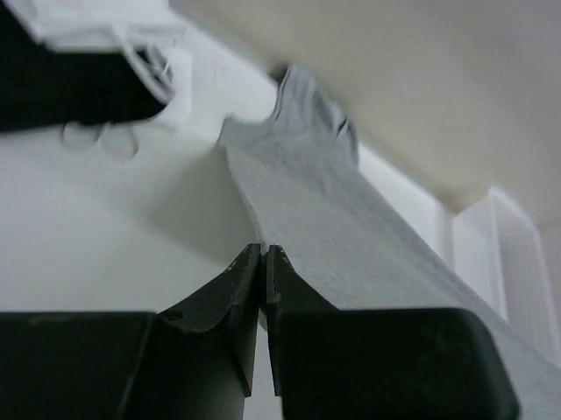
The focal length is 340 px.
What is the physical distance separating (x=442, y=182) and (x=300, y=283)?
0.798 m

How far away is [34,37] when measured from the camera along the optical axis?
0.314 meters

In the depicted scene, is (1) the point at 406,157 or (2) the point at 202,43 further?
(1) the point at 406,157

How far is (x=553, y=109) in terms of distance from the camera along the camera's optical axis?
559 millimetres

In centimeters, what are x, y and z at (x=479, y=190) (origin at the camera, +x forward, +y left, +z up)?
(77.6, -47.0, 5.6)

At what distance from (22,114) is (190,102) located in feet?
0.611

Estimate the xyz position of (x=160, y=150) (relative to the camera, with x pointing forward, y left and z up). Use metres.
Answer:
(0.432, 0.144, 0.082)

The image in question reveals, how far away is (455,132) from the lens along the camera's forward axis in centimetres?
64.9

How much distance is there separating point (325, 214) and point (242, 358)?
1.655 feet

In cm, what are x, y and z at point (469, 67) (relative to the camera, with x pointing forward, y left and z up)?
(52.7, -30.5, 23.0)

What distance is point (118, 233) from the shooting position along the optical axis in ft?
1.231

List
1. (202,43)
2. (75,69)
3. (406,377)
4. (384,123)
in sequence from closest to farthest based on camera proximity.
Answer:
(406,377), (75,69), (202,43), (384,123)

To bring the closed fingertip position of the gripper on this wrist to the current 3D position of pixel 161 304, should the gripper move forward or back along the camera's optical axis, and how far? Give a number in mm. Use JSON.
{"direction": "forward", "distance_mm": 230}

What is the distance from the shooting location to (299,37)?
1.797 ft

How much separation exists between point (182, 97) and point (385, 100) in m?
0.373

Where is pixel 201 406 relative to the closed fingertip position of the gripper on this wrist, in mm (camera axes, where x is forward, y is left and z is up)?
(-97, 7, -13)

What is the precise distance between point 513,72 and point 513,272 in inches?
21.73

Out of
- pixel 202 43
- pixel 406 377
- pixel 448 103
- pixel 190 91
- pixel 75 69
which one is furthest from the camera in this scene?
pixel 448 103

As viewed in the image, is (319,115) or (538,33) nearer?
(538,33)

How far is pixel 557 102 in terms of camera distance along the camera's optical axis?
21.46 inches

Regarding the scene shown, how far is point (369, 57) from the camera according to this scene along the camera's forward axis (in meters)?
0.551

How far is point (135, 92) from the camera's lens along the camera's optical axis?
1.225 ft

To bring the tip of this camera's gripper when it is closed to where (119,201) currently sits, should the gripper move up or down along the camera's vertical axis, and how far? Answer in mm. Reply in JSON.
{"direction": "up", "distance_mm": 32}

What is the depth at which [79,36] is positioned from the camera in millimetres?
333

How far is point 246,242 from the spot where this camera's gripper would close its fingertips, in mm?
319

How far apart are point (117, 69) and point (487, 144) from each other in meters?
0.654

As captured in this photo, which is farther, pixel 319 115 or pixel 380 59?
pixel 319 115
